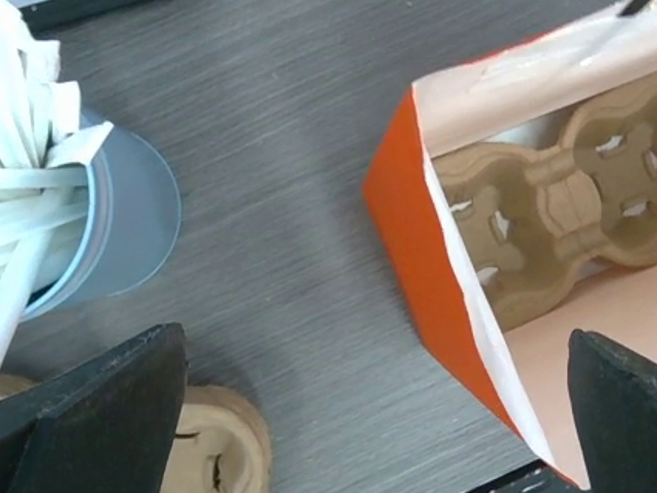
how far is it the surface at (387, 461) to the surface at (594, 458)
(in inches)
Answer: 12.5 in
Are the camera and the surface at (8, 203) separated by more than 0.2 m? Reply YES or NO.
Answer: YES
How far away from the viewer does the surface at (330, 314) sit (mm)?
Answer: 426 mm
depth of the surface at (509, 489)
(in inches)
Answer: 16.9 in
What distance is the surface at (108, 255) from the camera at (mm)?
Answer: 300 mm
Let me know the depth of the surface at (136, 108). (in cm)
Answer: 42.4 cm
